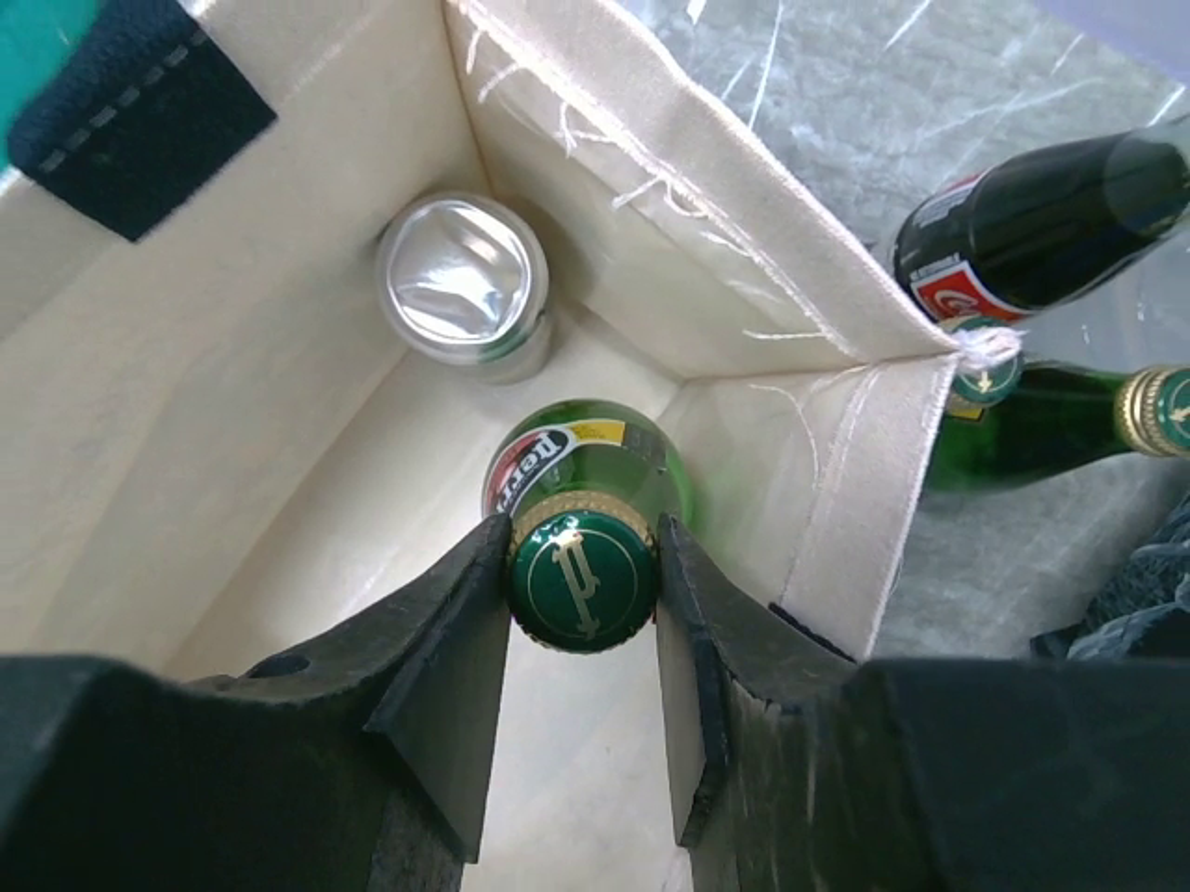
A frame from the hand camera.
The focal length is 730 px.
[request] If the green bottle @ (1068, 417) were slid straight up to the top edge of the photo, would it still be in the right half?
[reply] yes
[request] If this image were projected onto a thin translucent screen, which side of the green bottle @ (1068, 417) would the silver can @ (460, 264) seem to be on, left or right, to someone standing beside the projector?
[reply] left
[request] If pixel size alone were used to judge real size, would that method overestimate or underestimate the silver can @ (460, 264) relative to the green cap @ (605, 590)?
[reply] underestimate
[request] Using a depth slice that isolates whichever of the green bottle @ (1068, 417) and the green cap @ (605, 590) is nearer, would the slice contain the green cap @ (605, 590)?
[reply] yes
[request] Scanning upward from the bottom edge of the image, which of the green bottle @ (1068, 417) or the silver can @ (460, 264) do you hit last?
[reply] the silver can
